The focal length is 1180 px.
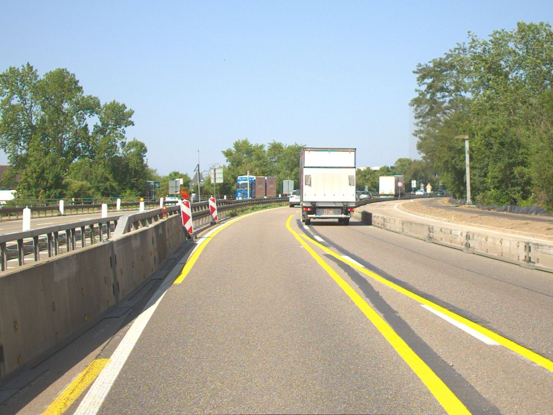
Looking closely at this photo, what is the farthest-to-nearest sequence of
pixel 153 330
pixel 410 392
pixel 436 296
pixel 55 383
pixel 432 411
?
1. pixel 436 296
2. pixel 153 330
3. pixel 55 383
4. pixel 410 392
5. pixel 432 411

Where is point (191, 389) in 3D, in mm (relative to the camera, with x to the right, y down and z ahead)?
(-658, 1408, 9238)

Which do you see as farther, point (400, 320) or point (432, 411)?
point (400, 320)

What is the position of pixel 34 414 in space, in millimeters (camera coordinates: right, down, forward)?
(-1711, 1450, 8402)

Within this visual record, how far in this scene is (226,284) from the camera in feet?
64.1

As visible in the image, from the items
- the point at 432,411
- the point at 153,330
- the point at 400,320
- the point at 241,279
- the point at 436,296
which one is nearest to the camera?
the point at 432,411

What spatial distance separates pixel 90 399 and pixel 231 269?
14599 mm

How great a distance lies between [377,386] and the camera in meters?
9.49

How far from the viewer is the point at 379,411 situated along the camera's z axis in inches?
324

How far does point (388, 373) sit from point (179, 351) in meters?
2.28

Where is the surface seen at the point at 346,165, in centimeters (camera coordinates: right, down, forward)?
(297, -177, 5040)

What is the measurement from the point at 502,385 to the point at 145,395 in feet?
9.31

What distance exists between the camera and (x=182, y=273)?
22.1 m

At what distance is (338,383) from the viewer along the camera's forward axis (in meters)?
9.46

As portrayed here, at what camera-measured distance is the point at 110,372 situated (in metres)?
10.1

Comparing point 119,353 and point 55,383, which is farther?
point 119,353

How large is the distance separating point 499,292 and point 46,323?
30.4 ft

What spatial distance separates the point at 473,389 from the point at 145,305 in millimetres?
7353

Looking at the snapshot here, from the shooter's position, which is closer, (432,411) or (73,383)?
(432,411)

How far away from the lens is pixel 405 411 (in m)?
8.29

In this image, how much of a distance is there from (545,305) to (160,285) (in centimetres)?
653

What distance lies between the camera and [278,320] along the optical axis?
1404cm

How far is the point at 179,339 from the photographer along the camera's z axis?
12305 mm
